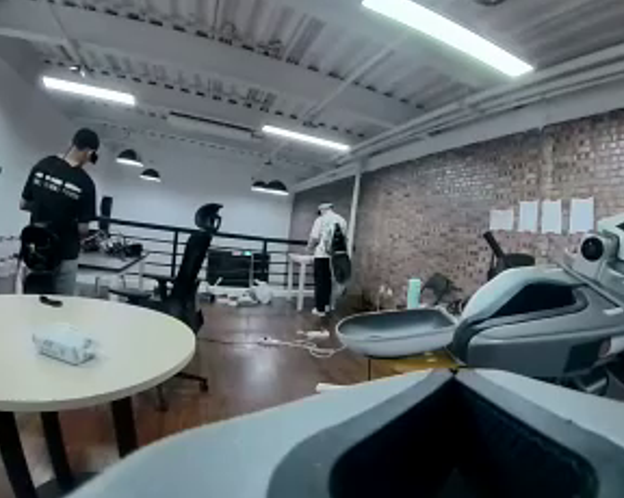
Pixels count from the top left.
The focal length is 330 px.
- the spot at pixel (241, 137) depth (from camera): 526 cm
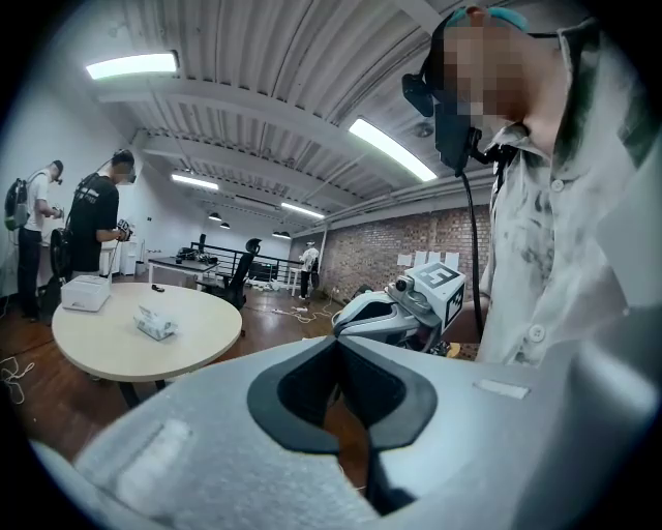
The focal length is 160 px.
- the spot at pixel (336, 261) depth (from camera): 492 cm
